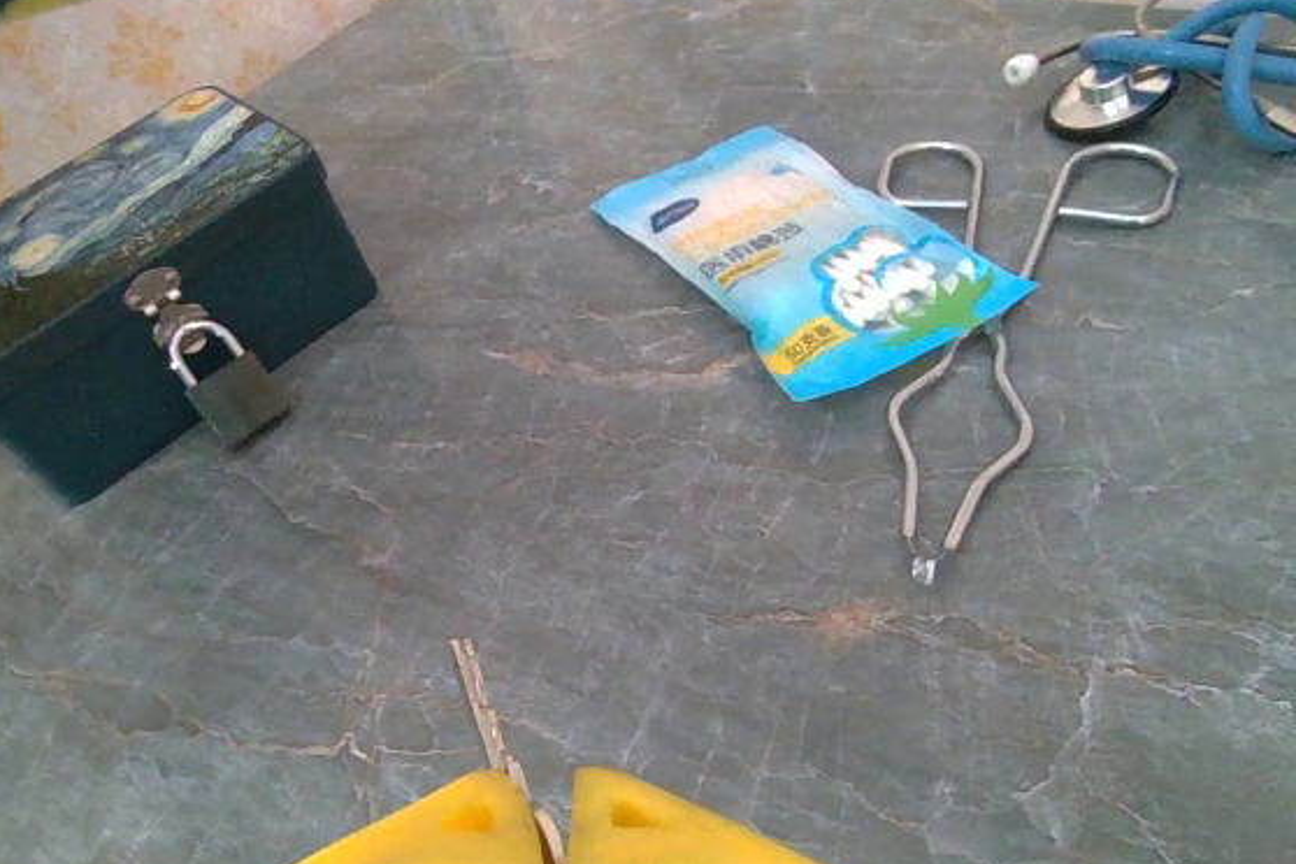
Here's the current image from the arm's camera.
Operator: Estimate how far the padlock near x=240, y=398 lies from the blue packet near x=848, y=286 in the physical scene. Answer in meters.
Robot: 0.237 m
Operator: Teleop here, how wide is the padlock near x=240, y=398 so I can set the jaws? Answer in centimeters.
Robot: 3.0 cm
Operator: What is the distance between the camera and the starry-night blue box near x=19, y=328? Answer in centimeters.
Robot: 33.3 cm
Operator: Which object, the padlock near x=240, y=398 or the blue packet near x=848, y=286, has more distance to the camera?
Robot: the padlock
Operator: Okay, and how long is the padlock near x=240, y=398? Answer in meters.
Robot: 0.052 m
